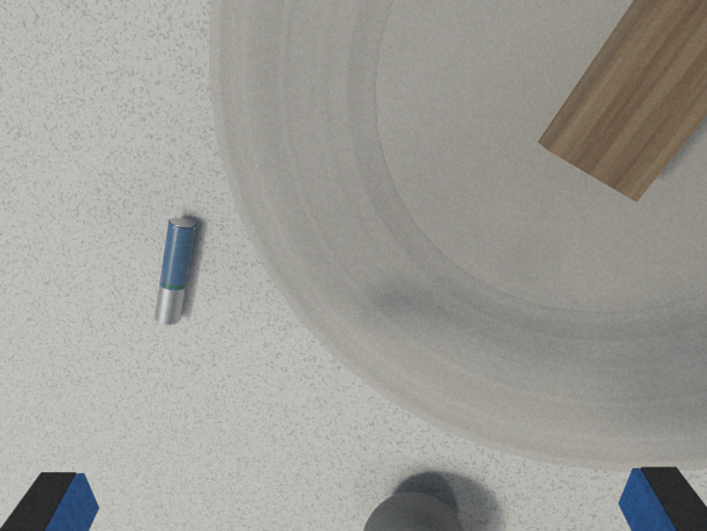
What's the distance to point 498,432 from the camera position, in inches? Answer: 7.0
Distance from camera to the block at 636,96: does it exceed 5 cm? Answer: Yes
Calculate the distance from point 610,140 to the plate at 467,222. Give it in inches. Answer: 2.1
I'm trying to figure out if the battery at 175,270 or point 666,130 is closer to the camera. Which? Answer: point 666,130
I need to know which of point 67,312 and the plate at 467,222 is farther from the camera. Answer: point 67,312
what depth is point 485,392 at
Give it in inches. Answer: 7.0
